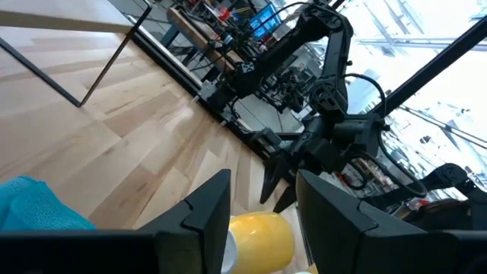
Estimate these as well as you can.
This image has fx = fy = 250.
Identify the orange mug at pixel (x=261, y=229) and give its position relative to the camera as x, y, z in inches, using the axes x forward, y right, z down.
(13.1, 0.9, 4.8)
